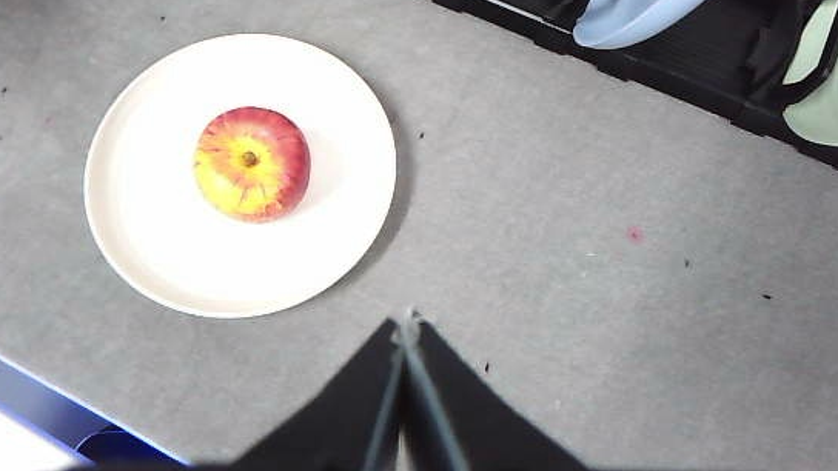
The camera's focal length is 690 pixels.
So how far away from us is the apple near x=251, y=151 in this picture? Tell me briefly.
The estimated depth of the apple near x=251, y=151 from the camera is 41.4 cm.
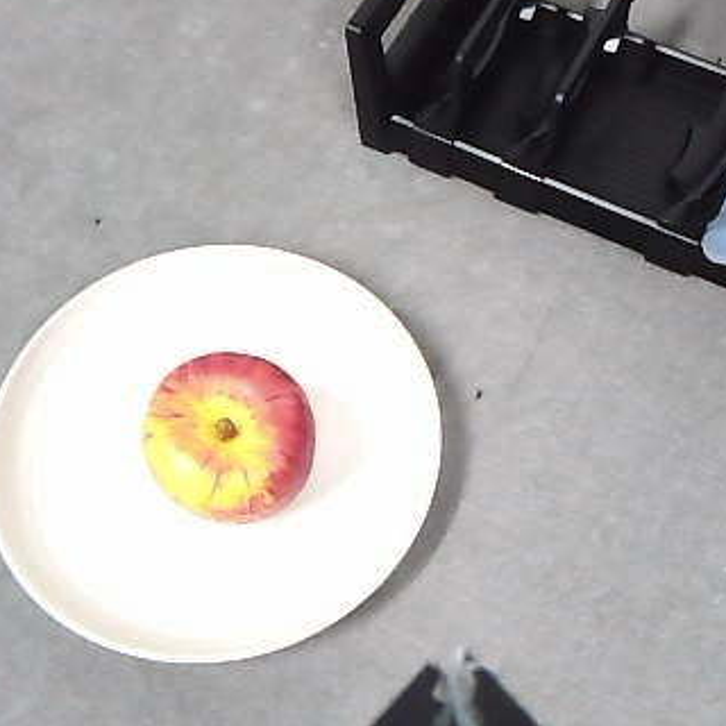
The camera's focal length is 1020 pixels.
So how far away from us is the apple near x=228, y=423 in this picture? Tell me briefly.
The estimated depth of the apple near x=228, y=423 from the camera is 41.4 cm.
